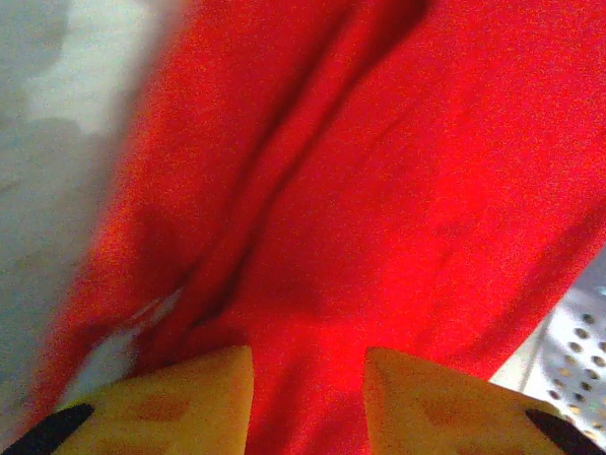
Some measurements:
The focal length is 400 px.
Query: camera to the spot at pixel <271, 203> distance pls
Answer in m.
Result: 0.085
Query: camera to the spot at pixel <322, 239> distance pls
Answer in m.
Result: 0.094
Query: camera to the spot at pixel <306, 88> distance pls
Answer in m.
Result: 0.078
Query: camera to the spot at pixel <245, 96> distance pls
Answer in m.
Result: 0.071
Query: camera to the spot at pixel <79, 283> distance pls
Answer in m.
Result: 0.066
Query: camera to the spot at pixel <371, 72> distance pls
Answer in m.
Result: 0.085
